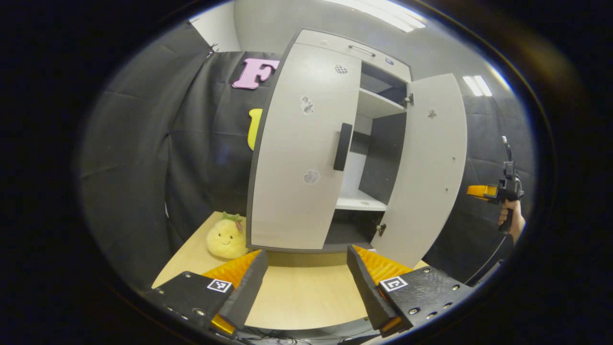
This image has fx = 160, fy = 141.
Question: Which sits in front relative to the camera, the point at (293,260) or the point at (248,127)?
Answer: The point at (293,260) is nearer the lens.

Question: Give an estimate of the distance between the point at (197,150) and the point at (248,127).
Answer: About 368 millimeters.

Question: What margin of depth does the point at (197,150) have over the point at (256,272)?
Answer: Around 667 millimeters, I think.

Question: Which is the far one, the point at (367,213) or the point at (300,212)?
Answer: The point at (367,213) sits farther back.

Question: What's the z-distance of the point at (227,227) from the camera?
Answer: The depth is 553 millimeters.

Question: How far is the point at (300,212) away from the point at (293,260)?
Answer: 345 millimeters

